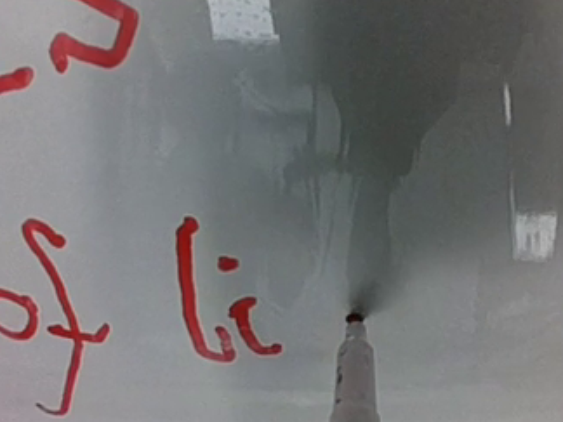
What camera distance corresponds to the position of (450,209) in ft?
0.390

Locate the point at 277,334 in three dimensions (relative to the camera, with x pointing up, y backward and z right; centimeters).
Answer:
(-3.2, -15.1, -0.1)

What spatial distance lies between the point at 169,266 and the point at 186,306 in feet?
0.045

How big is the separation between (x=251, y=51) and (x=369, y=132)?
0.088ft

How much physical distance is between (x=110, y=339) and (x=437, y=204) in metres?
0.101

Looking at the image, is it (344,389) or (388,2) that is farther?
(344,389)

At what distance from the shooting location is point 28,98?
0.118m

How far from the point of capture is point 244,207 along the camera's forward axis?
127 millimetres

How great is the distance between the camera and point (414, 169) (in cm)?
11.4

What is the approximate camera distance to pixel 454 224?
0.121 m

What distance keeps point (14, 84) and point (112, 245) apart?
45mm

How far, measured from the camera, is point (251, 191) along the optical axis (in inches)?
4.89

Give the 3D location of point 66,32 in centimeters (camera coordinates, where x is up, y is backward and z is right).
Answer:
(3.4, -10.7, -4.2)

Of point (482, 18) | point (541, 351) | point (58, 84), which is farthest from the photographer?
point (541, 351)

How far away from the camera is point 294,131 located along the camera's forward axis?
11.3 cm

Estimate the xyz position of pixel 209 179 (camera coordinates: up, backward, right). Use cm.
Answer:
(0.6, -12.4, -1.5)

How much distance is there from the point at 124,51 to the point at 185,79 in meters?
0.013

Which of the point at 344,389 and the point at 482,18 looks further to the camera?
the point at 344,389

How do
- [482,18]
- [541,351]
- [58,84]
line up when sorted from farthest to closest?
[541,351]
[58,84]
[482,18]

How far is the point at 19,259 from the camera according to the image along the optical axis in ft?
0.493

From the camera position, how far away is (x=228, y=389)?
17.0 cm

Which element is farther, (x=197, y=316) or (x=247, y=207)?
(x=197, y=316)

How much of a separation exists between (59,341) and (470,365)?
119 millimetres
